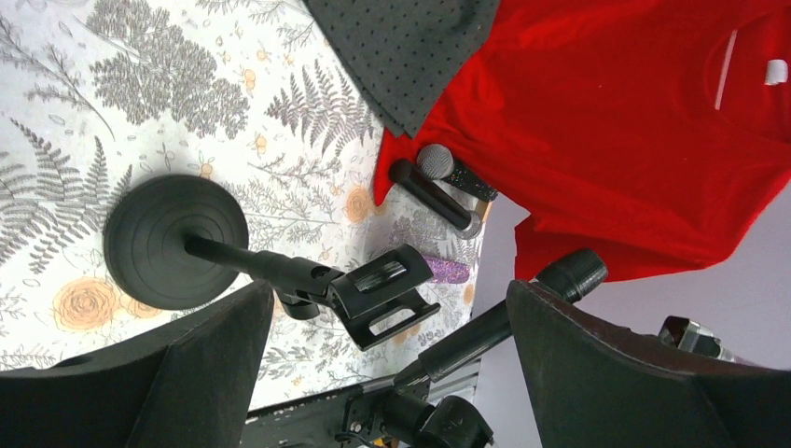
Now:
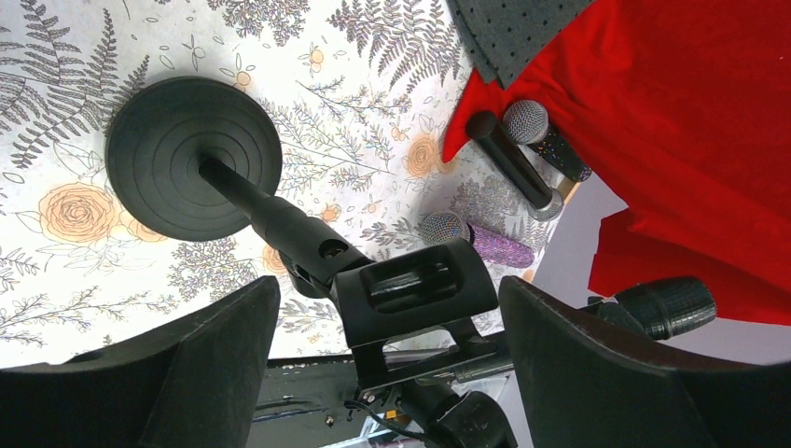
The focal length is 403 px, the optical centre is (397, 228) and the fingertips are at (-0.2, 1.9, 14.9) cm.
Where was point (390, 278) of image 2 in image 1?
[366, 277]
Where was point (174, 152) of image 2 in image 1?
[164, 236]
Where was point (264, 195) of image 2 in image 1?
[252, 252]
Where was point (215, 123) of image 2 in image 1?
[193, 208]
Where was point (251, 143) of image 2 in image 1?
[222, 218]
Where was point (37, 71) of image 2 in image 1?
[47, 192]
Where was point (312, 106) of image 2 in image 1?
[263, 181]
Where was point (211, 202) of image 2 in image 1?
[197, 272]
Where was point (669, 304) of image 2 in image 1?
[574, 272]
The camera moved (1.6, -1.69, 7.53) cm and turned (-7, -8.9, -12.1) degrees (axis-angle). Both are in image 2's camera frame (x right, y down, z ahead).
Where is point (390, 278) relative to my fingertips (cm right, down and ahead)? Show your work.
Match in image 1: (366, 277)
Lens distortion: small
Corrected for the turn = (366, 277) rotated by (7, 8.9, 12.1) degrees = (424, 227)
Parallax in y = 227 - 278 = -51 px
Pixels from centre = 227 - 228 = -1 px
Depth = (focal length * move down - pixels from centre * move ahead) / parallax = (403 * (-1.69) - (-1) * 7.53) / (-51) = (-681.07 - (-7.53)) / (-51) = -673.54 / (-51) = 13.2 cm
Right of the camera = (x - centre x) * depth / focal length = (390 - 397) * 13.2 / 403 = -0.2 cm
Down from the camera = (y - centre y) * depth / focal length = (278 - 228) * 13.2 / 403 = 1.6 cm
Offset = (right, down, depth) - fingertips = (-0.2, 1.6, 13.2) - (-0.2, 1.9, 14.9) = (0.0, -0.3, -1.7) cm
Between the fingers? maybe
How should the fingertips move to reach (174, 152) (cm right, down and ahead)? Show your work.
Match in image 1: (164, 236)
Lens distortion: small
Corrected for the turn = (164, 236) rotated by (7, 8.9, 12.1) degrees = (247, 148)
Parallax in x = 247 - 174 = 73 px
Pixels from centre = 247 - 397 = -150 px
Depth = (focal length * move right - pixels from centre * move ahead) / parallax = (403 * 1.6 - (-150) * 7.53) / 73 = (644.8 - (-1129.5)) / 73 = 1774.3 / 73 = 24.3 cm
Right of the camera = (x - centre x) * depth / focal length = (174 - 397) * 24.3 / 403 = -13.4 cm
Down from the camera = (y - centre y) * depth / focal length = (152 - 228) * 24.3 / 403 = -4.6 cm
Offset = (right, down, depth) - fingertips = (-13.4, -4.6, 24.3) - (-0.2, 1.9, 14.9) = (-13.2, -6.5, 9.4) cm
Between the fingers? no
